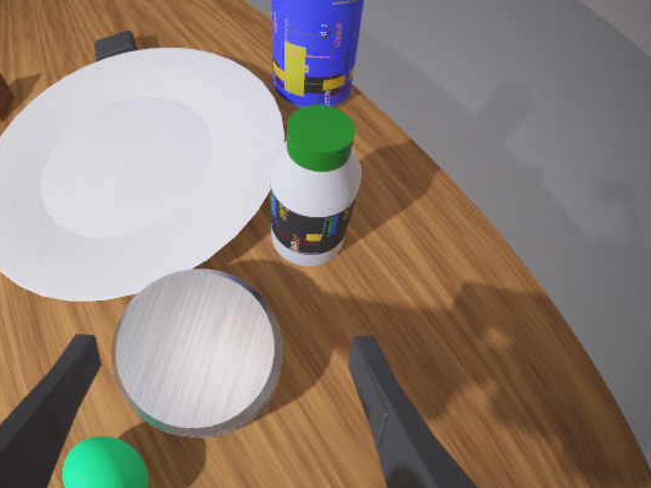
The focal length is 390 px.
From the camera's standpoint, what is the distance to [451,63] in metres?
1.91

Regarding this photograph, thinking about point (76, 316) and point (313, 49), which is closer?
point (76, 316)

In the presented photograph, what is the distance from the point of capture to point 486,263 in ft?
0.82

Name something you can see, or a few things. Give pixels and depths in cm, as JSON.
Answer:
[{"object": "bottle", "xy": [314, 185], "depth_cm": 17.4}, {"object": "plate", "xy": [128, 173], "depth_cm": 24.9}, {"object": "ball", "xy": [104, 477], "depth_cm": 12.8}, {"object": "plug", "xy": [114, 45], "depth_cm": 29.3}, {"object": "can", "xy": [197, 353], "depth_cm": 16.8}]

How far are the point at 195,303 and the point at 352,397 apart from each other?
3.84 inches

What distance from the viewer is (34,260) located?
7.75 inches

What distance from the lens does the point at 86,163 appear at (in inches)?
9.84

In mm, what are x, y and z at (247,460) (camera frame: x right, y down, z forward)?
(-36, 112, 178)

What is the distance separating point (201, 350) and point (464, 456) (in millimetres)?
156

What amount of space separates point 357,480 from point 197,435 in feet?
0.29

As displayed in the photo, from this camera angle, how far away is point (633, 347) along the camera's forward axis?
122.6cm

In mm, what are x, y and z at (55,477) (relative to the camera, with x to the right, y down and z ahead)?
(-142, 134, 152)

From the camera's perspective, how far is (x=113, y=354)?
163mm

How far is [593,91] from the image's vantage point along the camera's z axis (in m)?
2.05

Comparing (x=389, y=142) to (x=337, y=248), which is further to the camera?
(x=389, y=142)

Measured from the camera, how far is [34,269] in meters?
0.19

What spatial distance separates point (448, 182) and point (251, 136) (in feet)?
0.48
